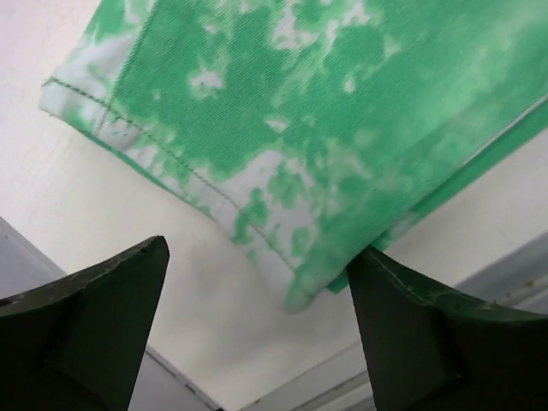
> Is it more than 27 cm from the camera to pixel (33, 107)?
no
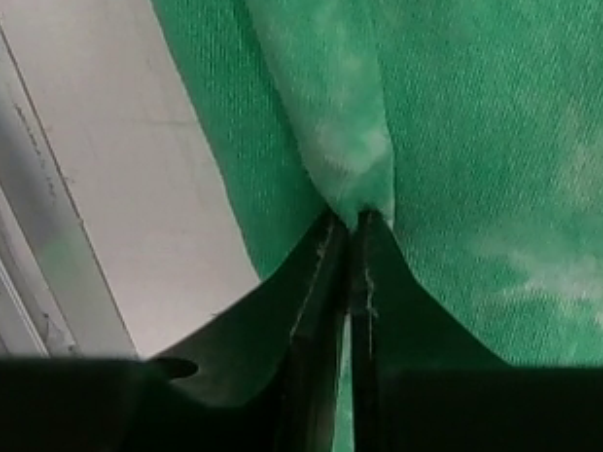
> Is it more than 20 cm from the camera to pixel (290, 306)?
no
